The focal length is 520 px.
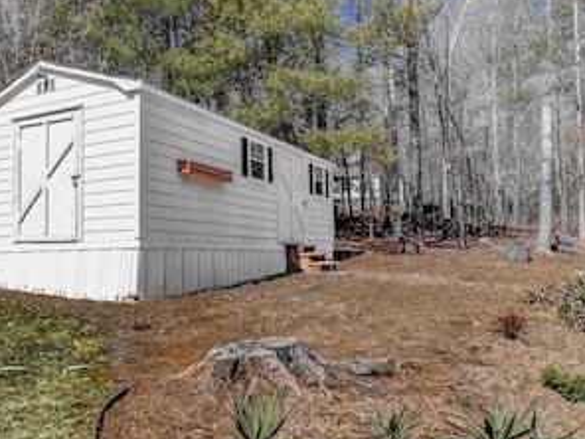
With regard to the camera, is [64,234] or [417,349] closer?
[417,349]

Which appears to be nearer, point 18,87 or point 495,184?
point 18,87

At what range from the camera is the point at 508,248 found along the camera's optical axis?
1082 centimetres

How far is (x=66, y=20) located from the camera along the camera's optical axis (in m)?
12.7

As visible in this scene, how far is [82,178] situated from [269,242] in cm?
393

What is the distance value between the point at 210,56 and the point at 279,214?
492 centimetres

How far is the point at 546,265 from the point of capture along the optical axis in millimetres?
10055

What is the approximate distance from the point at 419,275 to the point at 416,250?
354 centimetres

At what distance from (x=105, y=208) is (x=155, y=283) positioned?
113 cm

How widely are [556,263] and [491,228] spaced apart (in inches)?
310

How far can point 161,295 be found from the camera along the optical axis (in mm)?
6534

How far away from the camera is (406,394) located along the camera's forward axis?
3.12 meters

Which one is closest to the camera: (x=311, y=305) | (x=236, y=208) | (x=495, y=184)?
(x=311, y=305)

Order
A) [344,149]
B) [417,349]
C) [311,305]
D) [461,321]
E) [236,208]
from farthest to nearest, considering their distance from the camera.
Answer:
[344,149], [236,208], [311,305], [461,321], [417,349]

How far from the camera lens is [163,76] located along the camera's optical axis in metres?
13.3

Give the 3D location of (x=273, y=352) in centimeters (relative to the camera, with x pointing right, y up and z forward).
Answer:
(-13, -80, 307)

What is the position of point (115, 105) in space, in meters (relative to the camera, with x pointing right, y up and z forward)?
(-2.22, 1.40, 6.25)

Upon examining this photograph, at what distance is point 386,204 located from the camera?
1599 centimetres

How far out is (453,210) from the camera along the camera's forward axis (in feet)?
60.6

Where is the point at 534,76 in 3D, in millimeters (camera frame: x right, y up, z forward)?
(8375, 5000, 19264)

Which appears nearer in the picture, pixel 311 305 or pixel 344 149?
pixel 311 305

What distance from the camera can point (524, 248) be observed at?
35.2ft

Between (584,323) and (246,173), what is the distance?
17.4ft
